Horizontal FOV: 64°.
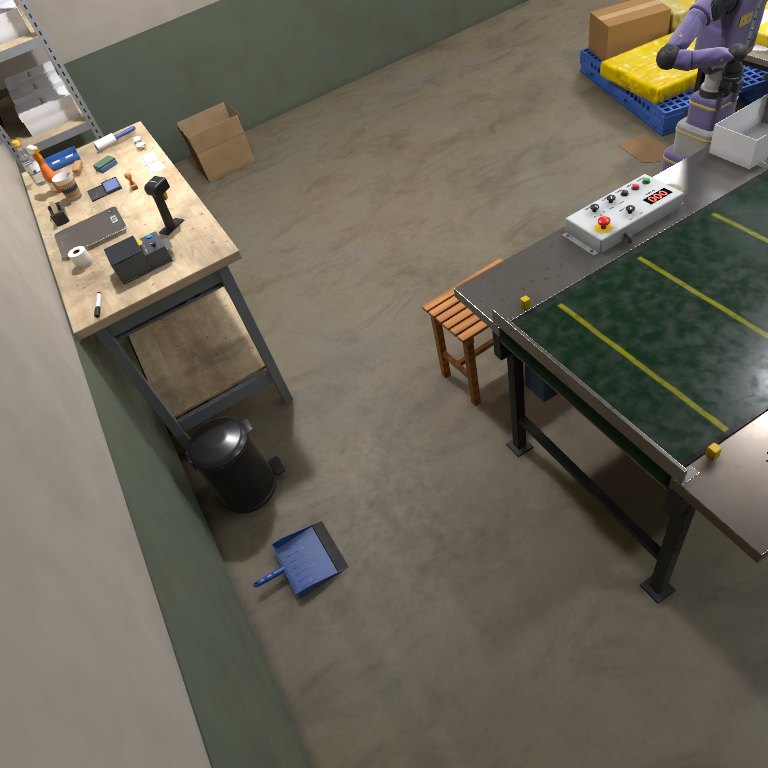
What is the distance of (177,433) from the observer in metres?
2.743

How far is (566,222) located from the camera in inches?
85.65

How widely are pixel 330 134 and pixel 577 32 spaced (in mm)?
2176

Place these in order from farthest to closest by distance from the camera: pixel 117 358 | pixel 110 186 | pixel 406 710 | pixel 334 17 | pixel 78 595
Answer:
pixel 334 17, pixel 110 186, pixel 117 358, pixel 406 710, pixel 78 595

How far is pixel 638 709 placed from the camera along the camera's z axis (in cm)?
188.5

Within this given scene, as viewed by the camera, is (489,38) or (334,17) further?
(489,38)

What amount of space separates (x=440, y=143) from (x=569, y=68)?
1242 mm

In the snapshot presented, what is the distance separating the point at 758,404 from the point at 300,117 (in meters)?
4.298

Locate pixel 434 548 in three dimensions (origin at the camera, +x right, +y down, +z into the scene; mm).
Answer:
(192, 625, 2352)

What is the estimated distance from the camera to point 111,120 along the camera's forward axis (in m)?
4.445

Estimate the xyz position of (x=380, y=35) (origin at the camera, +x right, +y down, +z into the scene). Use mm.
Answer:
(-29, -2849, 5059)

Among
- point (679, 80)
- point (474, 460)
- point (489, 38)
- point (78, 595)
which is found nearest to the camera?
point (78, 595)

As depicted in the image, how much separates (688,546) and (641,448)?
82.0cm

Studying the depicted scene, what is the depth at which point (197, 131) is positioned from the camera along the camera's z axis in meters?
4.537

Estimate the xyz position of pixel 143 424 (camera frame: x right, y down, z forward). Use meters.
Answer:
(-0.971, 0.164, 2.498)

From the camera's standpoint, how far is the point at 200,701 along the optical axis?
1.322 metres

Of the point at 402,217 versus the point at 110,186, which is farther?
the point at 402,217

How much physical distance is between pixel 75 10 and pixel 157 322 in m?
2.366

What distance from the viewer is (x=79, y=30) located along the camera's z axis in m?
4.041

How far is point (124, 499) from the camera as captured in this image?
1.644 meters

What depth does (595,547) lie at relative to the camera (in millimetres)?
2232

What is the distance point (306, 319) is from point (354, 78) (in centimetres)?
286.1

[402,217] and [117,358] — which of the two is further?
[402,217]
